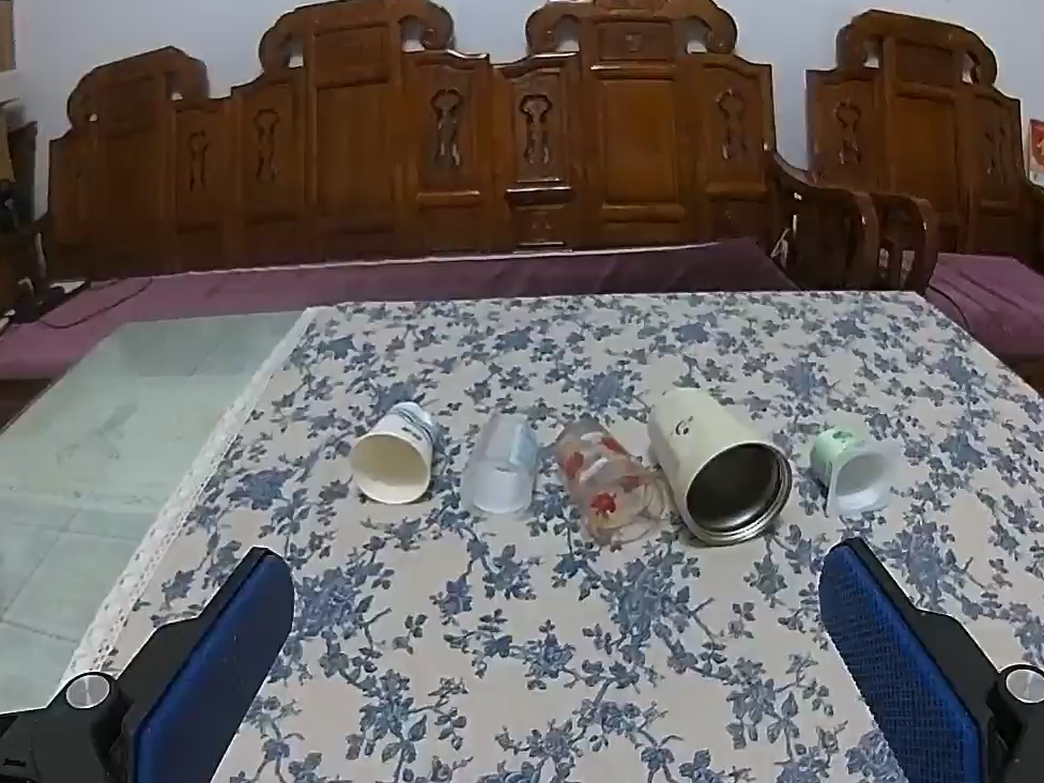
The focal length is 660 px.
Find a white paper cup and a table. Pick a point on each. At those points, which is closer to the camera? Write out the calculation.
White paper cup: at (394, 456), depth ~ 53.9 cm
Table: at (131, 429), depth ~ 66.5 cm
Comparison: 53.9 < 66.5
Answer: white paper cup
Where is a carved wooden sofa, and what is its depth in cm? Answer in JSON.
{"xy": [451, 151], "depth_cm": 154.8}
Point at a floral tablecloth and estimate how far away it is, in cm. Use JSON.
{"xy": [559, 687], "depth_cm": 38.1}
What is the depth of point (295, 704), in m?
0.36
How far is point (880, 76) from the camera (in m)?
1.47
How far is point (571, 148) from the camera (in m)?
1.54
